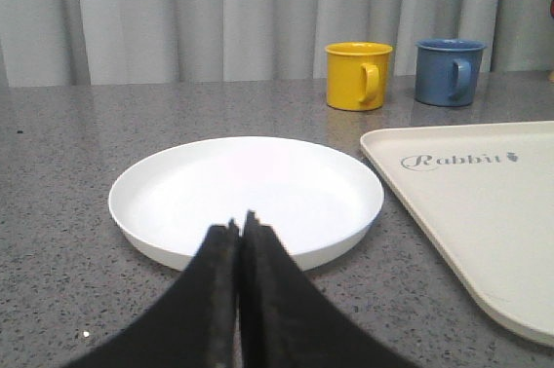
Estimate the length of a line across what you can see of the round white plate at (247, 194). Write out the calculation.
True size ≈ 17.6 cm
Edge pixels: (107, 203), (383, 203)
Size in the image = 383 − 107 = 276 px
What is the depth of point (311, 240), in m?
0.295
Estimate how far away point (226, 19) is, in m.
0.693
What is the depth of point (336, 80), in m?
0.550
